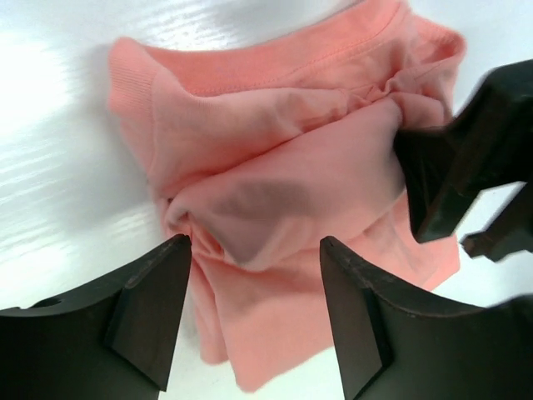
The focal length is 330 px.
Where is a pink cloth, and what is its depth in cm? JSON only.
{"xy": [261, 143], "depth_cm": 16.9}
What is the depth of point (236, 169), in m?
0.163
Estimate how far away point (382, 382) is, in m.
0.075
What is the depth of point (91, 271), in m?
0.172
